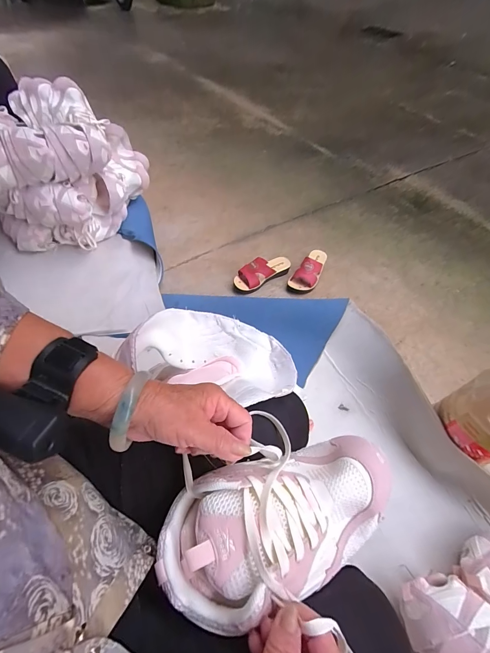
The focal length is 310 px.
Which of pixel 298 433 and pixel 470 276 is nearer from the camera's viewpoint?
pixel 298 433

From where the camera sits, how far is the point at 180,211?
4.205ft

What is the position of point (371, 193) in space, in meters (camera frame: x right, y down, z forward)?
(0.595, -0.629, 1.458)

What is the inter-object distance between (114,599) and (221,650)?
0.10 metres

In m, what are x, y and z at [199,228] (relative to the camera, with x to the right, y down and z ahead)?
(-0.179, -0.388, 1.202)

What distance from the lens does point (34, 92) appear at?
2.994 ft

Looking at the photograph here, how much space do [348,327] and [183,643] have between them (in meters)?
0.76

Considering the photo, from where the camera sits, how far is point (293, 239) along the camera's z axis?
1207 mm

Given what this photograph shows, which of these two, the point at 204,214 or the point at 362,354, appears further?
the point at 204,214

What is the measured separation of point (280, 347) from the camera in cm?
40.7

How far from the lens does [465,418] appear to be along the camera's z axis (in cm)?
60.0

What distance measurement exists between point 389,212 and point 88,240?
1238mm

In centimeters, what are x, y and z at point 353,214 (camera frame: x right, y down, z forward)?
(47.0, -49.0, 134.5)

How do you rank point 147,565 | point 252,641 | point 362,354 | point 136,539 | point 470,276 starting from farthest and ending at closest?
point 470,276 > point 362,354 > point 136,539 > point 147,565 > point 252,641

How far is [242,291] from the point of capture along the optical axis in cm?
101.1

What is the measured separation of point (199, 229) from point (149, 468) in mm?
1016

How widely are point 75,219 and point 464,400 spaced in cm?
111.9

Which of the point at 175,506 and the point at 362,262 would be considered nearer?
the point at 175,506

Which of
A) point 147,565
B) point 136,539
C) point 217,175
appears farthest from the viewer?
point 217,175

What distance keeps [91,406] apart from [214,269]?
87.4cm

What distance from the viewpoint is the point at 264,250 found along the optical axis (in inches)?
45.85

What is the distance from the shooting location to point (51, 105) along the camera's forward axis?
932 millimetres

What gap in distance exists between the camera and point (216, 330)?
1.429ft
